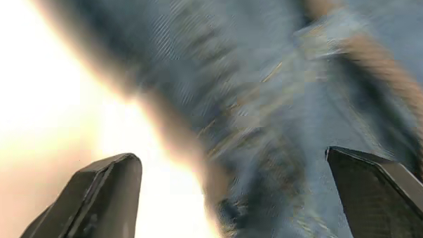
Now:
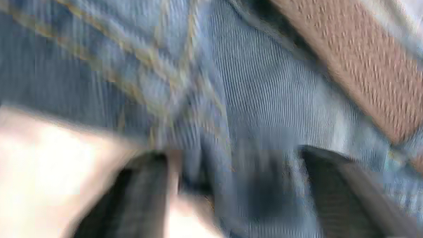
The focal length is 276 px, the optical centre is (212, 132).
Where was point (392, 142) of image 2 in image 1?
out of view
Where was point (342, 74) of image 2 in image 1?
out of view
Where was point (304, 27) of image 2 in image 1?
out of view
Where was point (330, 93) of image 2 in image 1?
out of view
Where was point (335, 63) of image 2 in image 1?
out of view
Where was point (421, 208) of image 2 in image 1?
out of view
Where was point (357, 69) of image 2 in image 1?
out of view
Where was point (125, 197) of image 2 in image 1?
on the gripper
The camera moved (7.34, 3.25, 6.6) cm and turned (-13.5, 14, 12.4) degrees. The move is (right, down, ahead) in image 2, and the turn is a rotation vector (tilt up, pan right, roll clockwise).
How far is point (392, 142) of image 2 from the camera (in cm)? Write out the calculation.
Match in image 1: out of view, so can't triangulate
Depth ≈ 13.5 cm
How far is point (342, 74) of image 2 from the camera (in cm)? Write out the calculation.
Match in image 1: out of view, so can't triangulate
Depth ≈ 12.4 cm
